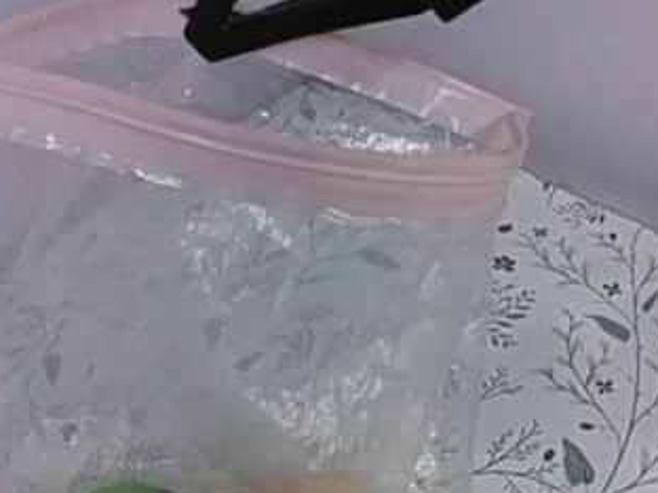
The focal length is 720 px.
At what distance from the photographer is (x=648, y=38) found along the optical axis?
1.631 ft

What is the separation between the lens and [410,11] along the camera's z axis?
20.0cm

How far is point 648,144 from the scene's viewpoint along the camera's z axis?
0.545 m

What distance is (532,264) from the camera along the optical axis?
1.633ft

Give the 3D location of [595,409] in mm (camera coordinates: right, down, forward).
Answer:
(157, 96, 397)

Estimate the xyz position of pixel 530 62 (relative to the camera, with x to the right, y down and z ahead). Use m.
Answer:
(0.168, -0.160, 0.586)

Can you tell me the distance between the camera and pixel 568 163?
2.012ft

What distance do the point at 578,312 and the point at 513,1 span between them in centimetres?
27.5

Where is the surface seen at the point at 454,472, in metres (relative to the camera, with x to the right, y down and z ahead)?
(0.067, 0.123, 0.372)

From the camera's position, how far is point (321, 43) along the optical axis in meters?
0.233

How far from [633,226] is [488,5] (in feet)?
0.746

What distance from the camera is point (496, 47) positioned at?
0.604 metres

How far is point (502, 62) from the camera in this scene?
0.609 metres

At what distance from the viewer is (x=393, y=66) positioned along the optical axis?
0.238 metres
